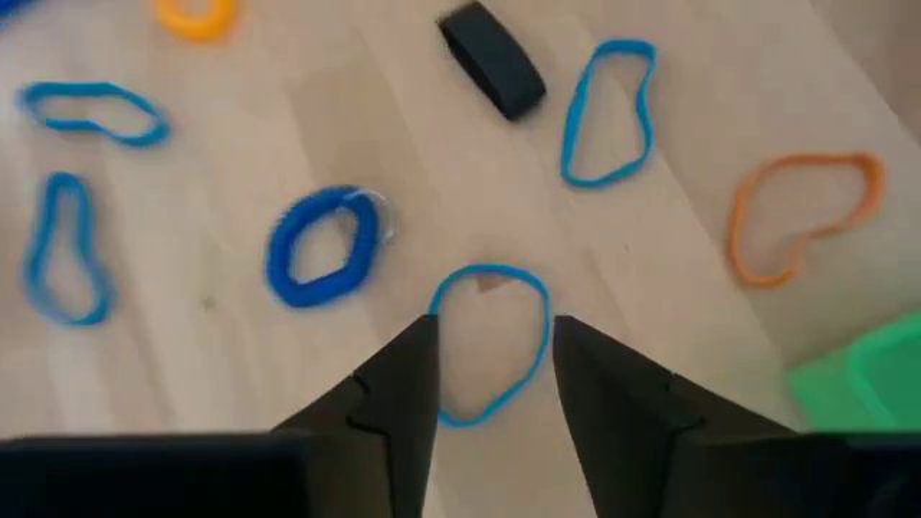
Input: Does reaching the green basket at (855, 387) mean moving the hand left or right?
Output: Right, as far as I can tell.
